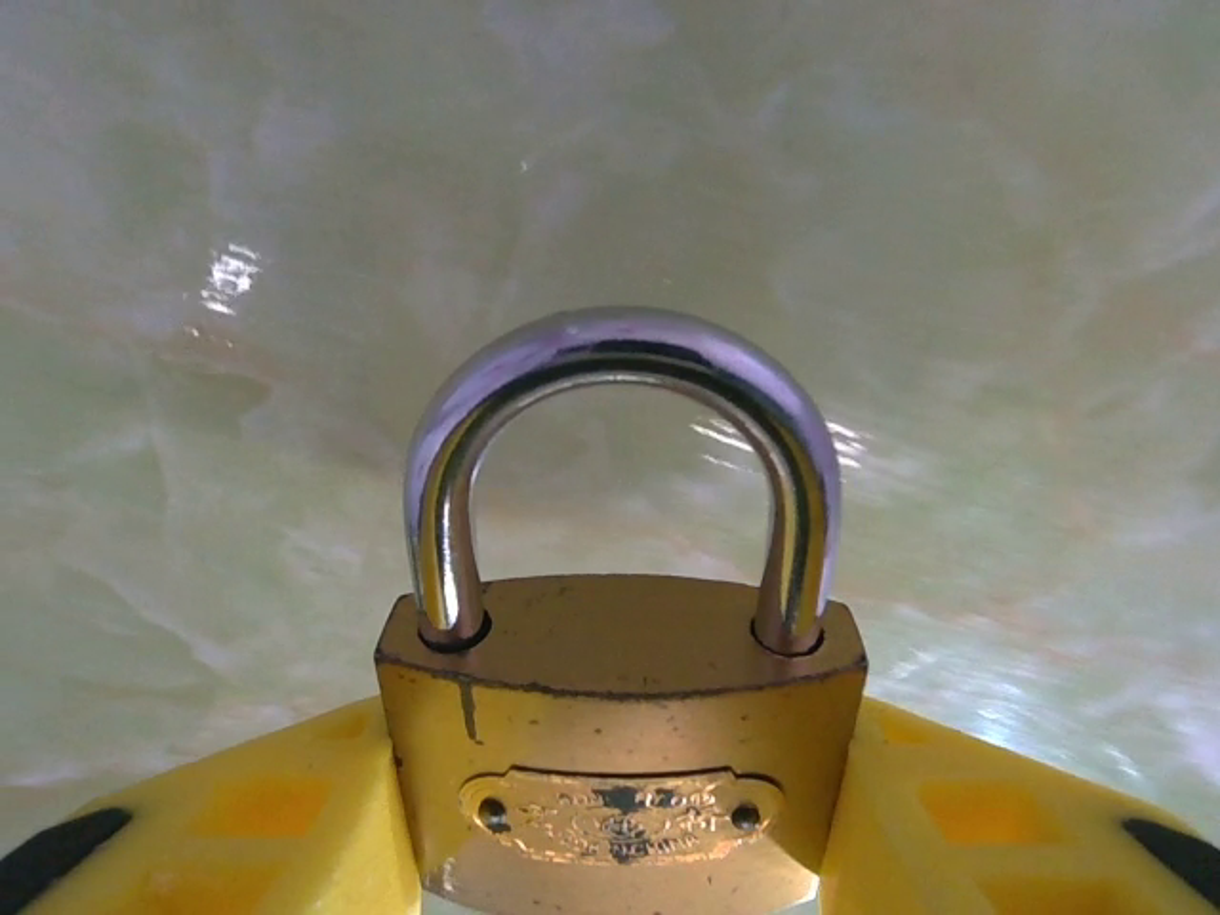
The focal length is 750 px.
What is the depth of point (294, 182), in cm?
8.5
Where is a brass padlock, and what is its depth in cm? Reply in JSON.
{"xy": [616, 742], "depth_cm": 6.8}
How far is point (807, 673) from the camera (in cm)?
7.0
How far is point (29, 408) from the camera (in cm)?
10.0
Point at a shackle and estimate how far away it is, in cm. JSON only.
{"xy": [565, 351], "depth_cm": 6.1}
